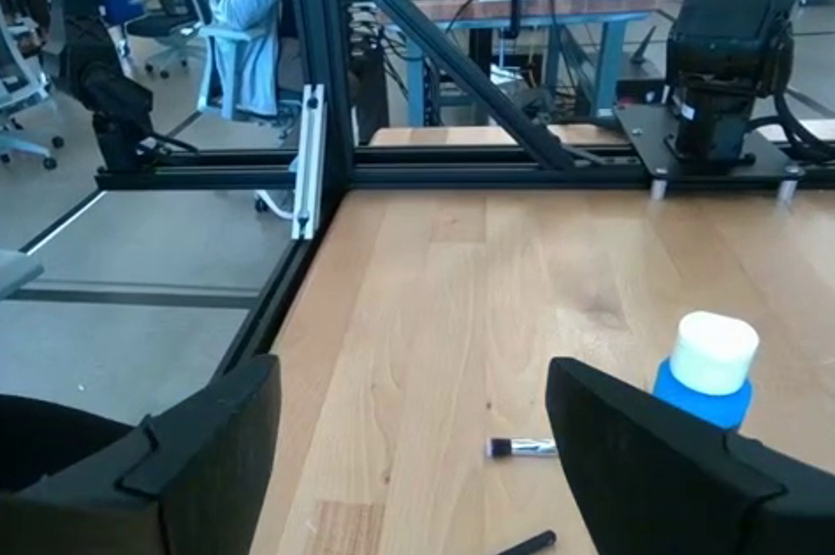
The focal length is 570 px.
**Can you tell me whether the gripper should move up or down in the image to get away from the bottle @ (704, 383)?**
up

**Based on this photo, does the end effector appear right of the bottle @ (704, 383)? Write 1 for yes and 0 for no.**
0

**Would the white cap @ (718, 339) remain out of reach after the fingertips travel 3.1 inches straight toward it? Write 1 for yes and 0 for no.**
1

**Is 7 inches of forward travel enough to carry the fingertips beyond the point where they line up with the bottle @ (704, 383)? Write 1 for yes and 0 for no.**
1

